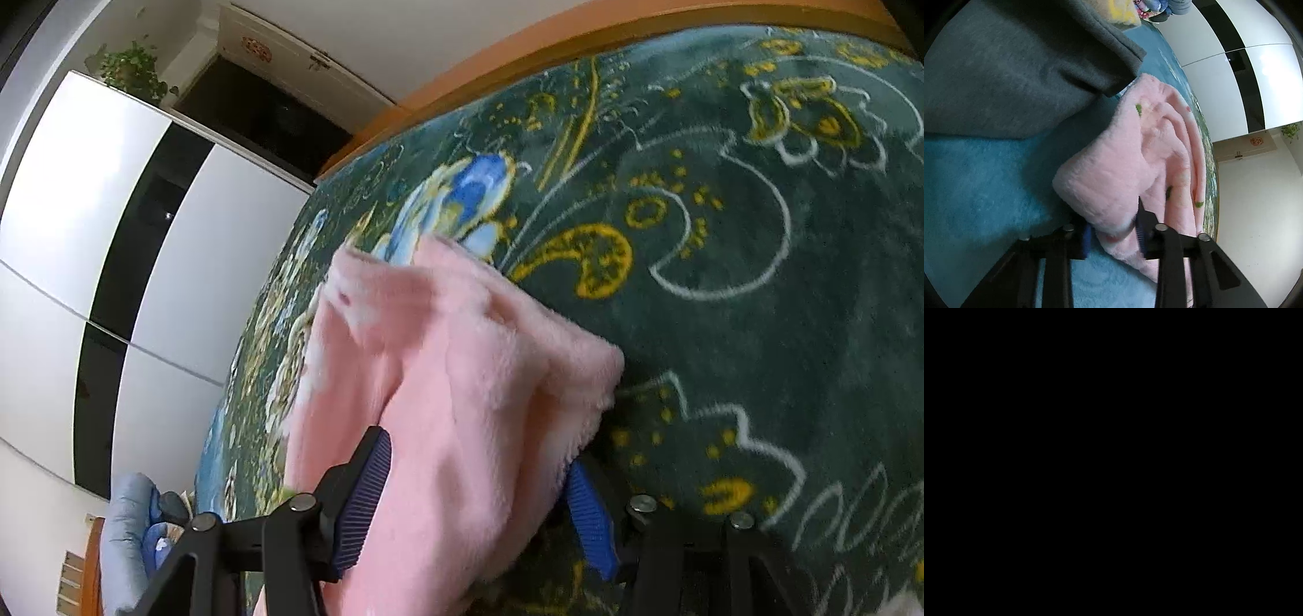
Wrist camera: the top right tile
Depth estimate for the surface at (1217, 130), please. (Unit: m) 1.453 m
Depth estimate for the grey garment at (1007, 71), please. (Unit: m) 0.049 m
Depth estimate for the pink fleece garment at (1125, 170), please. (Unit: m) 0.083 m
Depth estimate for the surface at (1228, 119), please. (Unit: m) 1.277 m
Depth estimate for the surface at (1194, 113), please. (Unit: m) 0.679 m
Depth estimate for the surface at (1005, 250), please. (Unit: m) 0.061 m
